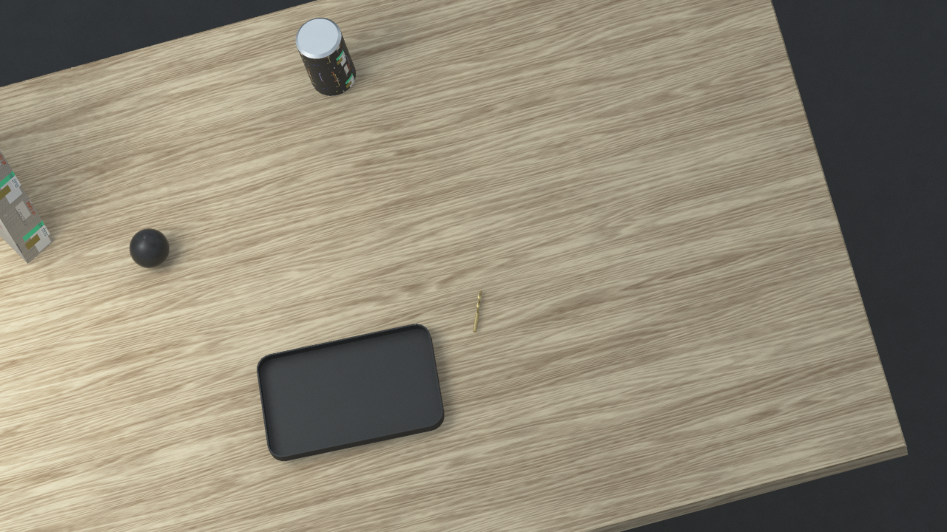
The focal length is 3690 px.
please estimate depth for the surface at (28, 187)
Estimated at 5.33 m.
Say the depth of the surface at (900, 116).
The depth is 5.90 m.
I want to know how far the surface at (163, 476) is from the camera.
That's 5.10 m.
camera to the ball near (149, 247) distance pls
The camera is 5.20 m from the ball near (149, 247).
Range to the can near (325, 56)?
Maybe 5.21 m.
